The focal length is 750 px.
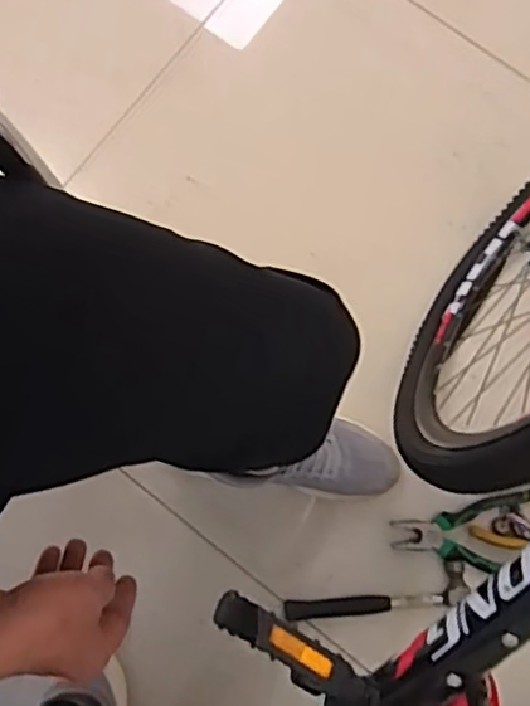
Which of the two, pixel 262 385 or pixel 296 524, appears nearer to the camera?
pixel 262 385

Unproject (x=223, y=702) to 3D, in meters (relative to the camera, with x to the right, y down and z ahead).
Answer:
(-0.055, 0.413, 0.937)

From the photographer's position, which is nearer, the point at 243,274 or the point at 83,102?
the point at 243,274

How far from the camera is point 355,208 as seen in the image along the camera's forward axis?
112.7 cm

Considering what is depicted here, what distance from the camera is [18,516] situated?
3.112 ft

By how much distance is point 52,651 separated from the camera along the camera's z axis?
49.7cm

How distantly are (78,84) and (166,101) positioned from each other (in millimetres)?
136

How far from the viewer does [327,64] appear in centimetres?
113.9

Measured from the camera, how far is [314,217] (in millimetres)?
1129

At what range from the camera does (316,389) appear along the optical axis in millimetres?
543

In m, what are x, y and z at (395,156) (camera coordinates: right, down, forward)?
(0.192, -0.298, 1.134)

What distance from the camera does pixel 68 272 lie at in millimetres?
520

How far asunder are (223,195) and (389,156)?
10.09 inches

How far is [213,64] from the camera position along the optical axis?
1127 millimetres

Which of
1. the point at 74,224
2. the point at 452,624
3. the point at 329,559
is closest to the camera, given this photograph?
the point at 74,224

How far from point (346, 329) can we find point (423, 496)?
0.536 meters

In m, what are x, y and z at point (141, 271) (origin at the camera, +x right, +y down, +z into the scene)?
(-0.089, -0.059, 0.525)

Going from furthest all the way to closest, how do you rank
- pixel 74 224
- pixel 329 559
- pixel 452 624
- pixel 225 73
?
pixel 225 73 > pixel 329 559 > pixel 452 624 > pixel 74 224

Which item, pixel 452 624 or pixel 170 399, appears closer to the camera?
pixel 170 399

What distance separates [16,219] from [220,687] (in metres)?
0.670

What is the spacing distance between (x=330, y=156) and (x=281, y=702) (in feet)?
2.441

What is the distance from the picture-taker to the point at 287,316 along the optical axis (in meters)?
0.534

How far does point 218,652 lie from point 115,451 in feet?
1.683
